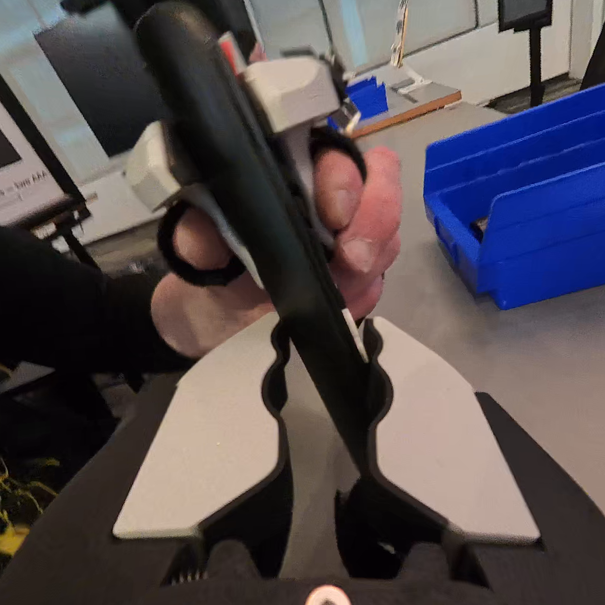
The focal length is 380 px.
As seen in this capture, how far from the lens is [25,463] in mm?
304

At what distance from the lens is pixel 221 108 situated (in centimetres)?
9.2

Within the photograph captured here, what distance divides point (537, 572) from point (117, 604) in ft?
0.201

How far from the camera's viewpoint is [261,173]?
9.5 centimetres

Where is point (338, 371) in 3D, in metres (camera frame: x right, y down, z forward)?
(0.011, 0.022, 0.110)

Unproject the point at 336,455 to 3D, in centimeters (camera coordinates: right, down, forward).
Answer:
(2.4, 10.5, 24.4)

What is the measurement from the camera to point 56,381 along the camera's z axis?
0.518 metres

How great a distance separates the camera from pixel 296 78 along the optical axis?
10.2cm

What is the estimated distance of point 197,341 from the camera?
0.987 ft

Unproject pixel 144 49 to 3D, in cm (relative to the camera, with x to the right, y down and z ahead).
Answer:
(-3.5, -5.5, 9.6)

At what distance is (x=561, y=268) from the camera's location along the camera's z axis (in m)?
0.284

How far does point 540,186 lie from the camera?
246 mm

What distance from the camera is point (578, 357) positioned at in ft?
0.791
